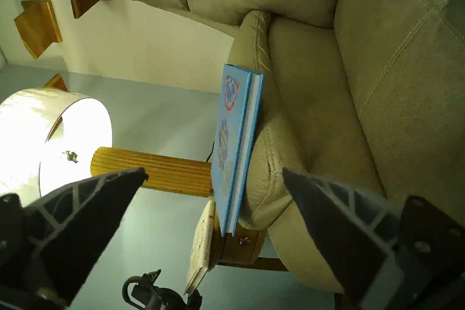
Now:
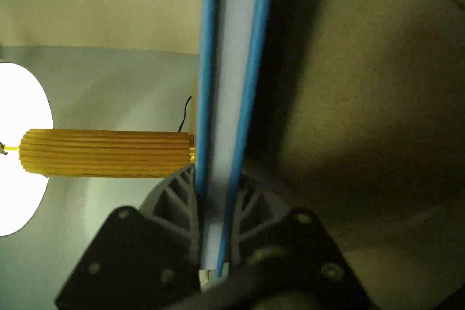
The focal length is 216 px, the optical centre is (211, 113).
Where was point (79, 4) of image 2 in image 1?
[139, 49]
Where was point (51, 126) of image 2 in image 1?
[111, 144]
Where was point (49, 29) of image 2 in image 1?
[112, 65]
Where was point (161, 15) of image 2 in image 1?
[203, 63]
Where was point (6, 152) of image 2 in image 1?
[76, 161]
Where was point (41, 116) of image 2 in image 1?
[105, 137]
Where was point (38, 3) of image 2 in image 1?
[105, 44]
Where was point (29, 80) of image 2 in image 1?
[101, 110]
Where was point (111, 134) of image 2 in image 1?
[158, 158]
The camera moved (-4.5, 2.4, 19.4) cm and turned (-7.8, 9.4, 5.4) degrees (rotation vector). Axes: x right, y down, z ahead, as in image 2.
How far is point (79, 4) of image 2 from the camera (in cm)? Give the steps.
Same point in image 1: (139, 49)
Lens distortion: too large to triangulate
Estimated depth ≈ 100.9 cm
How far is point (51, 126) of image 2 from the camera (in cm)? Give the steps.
Same point in image 1: (111, 144)
Lens distortion: too large to triangulate
Estimated depth ≈ 70.2 cm
